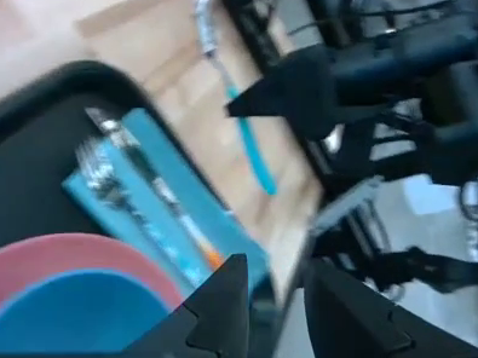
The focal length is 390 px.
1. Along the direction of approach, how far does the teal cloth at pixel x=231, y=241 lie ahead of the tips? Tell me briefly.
319 millimetres ahead.
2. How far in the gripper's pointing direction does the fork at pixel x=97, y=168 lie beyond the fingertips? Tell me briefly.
233 millimetres in the pointing direction.
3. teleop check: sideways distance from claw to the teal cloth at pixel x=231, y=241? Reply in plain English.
23 millimetres left to line up with the teal cloth at pixel x=231, y=241.
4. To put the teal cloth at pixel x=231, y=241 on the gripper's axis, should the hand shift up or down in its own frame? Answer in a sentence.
In the gripper's own frame, the vertical direction toward the teal cloth at pixel x=231, y=241 is down.
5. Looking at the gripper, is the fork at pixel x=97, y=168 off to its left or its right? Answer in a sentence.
I'd say left.
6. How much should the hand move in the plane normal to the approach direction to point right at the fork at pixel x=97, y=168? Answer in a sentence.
The sideways and vertical offset from the gripper's axis to the fork at pixel x=97, y=168 is 136 millimetres left and 31 millimetres down.
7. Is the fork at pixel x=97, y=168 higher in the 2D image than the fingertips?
Yes.
